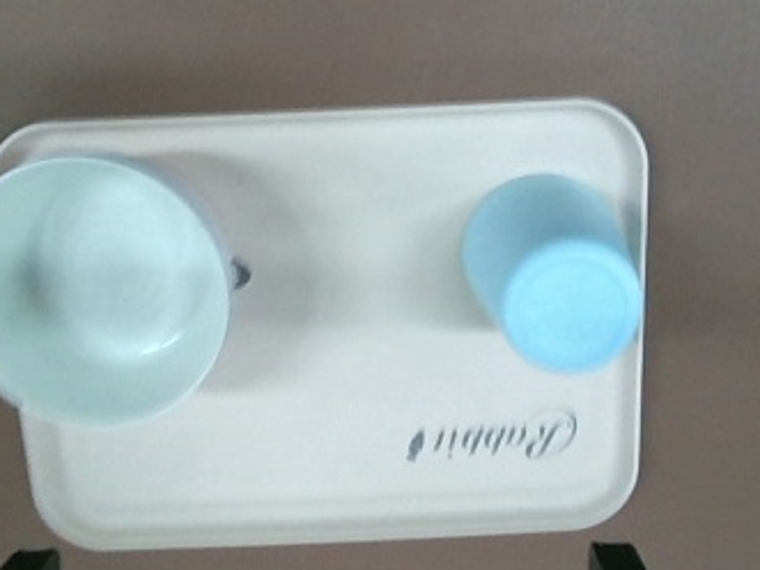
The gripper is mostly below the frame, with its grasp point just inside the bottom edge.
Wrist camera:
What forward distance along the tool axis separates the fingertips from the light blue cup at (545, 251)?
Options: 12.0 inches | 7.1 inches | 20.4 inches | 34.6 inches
7.1 inches
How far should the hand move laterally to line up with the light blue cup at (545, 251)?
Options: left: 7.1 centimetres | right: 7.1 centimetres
right: 7.1 centimetres
